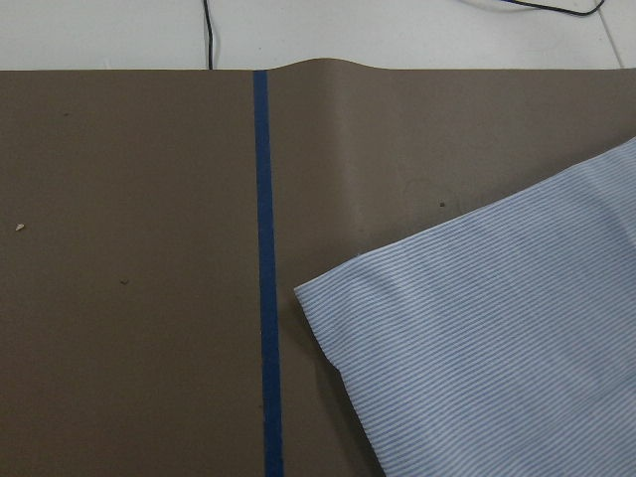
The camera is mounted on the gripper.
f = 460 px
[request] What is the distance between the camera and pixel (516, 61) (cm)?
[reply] Around 49.7 cm.
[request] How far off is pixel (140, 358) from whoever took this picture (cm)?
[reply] Around 26.4 cm.
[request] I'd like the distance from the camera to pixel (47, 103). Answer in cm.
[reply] Around 32.2 cm.
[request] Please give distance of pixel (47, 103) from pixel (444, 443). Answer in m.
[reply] Around 0.338 m.
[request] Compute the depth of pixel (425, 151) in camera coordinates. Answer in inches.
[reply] Around 13.0 in.
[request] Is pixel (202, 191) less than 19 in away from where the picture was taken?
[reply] Yes.
